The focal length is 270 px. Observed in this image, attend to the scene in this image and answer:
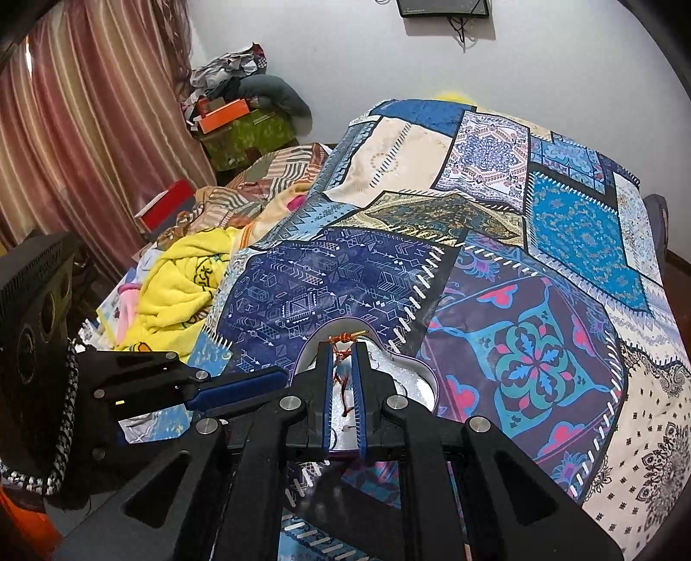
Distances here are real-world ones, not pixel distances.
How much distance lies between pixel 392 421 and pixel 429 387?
91mm

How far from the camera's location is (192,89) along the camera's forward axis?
4.459 feet

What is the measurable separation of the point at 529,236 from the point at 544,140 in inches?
15.14

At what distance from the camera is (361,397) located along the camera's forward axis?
0.083 metres

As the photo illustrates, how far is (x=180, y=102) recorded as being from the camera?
1.317 m

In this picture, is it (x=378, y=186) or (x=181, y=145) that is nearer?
(x=378, y=186)

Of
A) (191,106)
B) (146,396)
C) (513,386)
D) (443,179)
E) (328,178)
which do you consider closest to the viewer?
(146,396)

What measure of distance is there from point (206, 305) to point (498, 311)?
1.393 ft

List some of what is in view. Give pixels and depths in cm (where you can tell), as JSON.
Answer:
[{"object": "curtain", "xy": [65, 129]}, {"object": "thin red thread cord", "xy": [343, 339]}, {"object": "tin", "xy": [428, 380], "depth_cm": 15.5}]

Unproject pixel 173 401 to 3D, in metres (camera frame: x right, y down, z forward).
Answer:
(-0.088, 0.062, 0.114)

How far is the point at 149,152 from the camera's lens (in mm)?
1236

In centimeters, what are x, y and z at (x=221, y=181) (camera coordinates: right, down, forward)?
(-79.2, -71.1, 161.0)

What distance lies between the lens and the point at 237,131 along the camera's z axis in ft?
3.955

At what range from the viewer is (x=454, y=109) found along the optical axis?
0.502 metres

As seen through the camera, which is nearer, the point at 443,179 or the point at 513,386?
the point at 513,386

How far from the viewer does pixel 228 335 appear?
0.265 m

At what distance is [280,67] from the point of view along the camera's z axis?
121.5 centimetres

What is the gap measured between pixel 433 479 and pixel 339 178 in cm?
48.2
